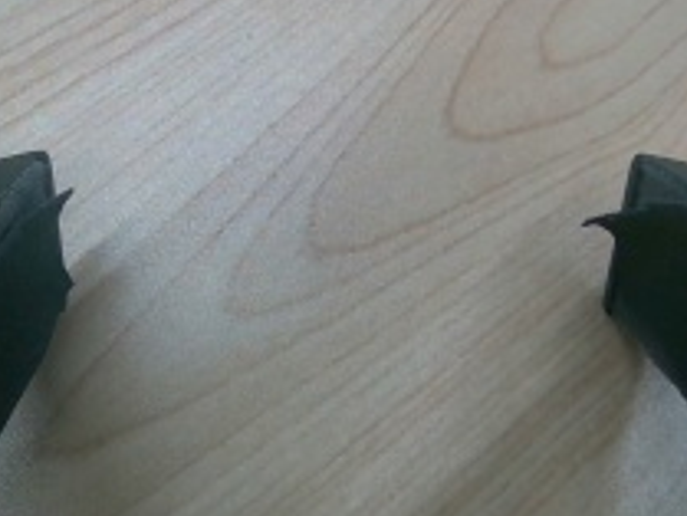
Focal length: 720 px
Between the spot at (x=50, y=412) and the spot at (x=465, y=80), the one that comes first in depth is the spot at (x=50, y=412).
The real-world distance between the spot at (x=590, y=507) and the spot at (x=317, y=195) is approximately 2.2 inches.
Depth comparison of the spot at (x=590, y=507) and the spot at (x=563, y=31): the farther is the spot at (x=563, y=31).
Seen from the camera, the spot at (x=514, y=267) lies at a depth of 4.2 inches.
The camera sees the spot at (x=405, y=4) at a depth of 4.8 inches.
The direct distance between the spot at (x=50, y=412) and the spot at (x=405, y=4) works out to 3.4 inches.
